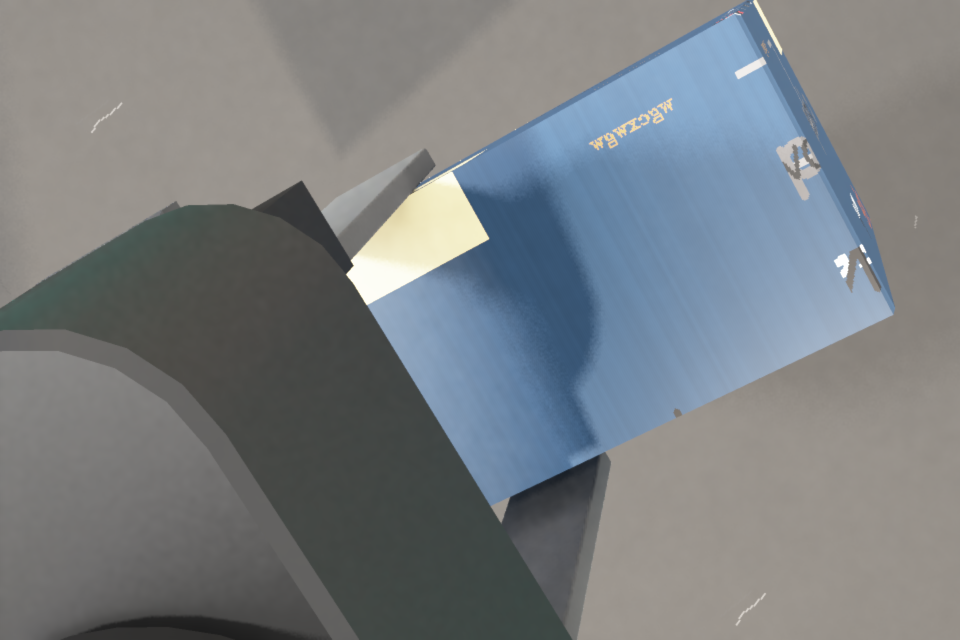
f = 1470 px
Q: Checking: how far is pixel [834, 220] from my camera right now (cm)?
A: 25.7 centimetres
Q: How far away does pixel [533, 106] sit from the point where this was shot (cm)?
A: 53.5 centimetres
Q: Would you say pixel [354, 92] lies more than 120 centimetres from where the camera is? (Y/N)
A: N
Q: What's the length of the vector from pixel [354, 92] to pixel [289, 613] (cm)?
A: 41.3 centimetres
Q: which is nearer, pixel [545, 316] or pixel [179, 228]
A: pixel [179, 228]
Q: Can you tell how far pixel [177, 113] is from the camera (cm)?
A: 53.1 centimetres
